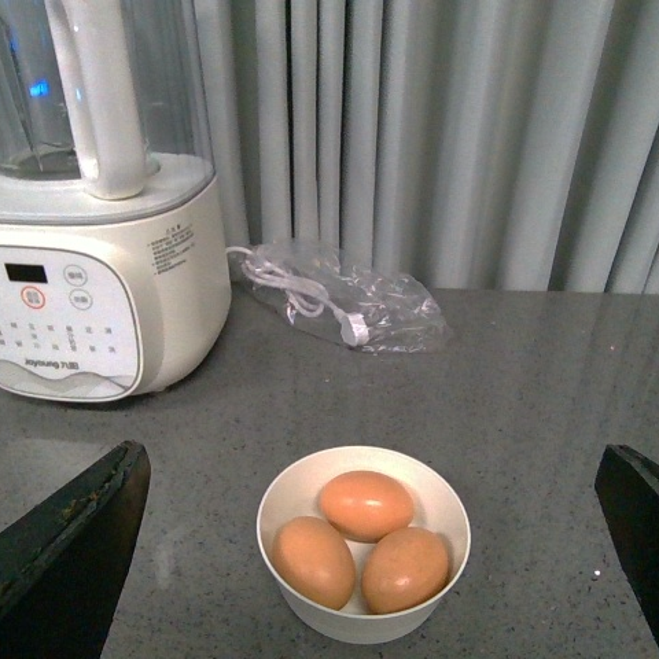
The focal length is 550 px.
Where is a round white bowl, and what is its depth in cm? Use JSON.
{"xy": [291, 494], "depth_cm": 33.7}
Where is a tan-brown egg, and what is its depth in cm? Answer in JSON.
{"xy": [367, 504], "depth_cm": 32.1}
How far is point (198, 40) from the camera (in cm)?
48.2
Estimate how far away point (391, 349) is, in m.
0.54
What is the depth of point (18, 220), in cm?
37.7
